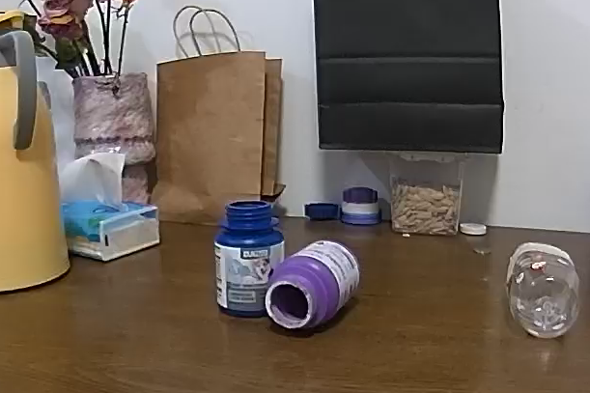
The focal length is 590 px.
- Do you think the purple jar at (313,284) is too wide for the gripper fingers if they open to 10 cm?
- No.
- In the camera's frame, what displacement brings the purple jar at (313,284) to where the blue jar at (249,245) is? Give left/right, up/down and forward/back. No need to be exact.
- Left: 5 cm / up: 3 cm / forward: 4 cm.
